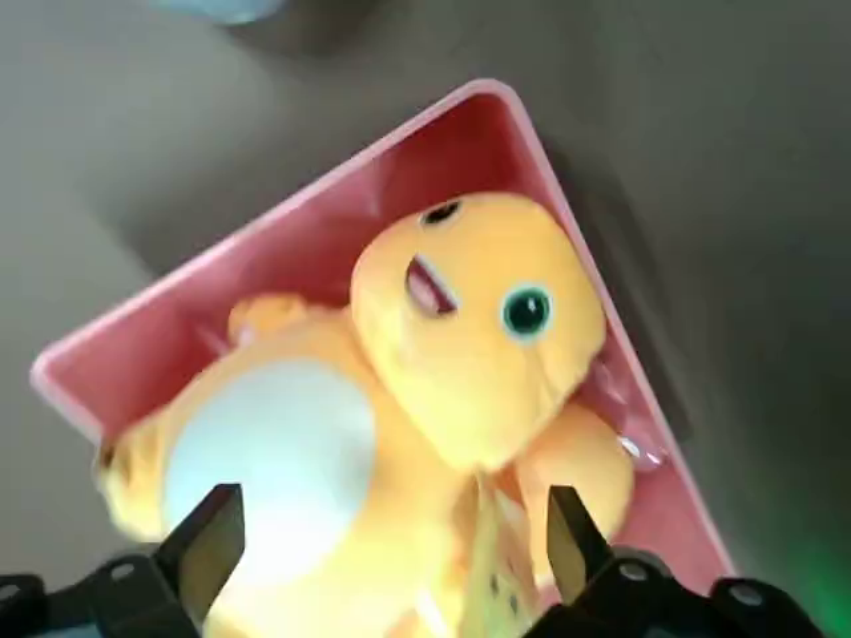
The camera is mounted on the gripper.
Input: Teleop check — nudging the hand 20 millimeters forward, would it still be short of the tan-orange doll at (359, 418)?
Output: Yes.
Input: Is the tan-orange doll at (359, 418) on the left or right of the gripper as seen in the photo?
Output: Left.
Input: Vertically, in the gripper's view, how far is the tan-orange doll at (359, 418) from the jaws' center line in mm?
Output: Up by 10 millimeters.
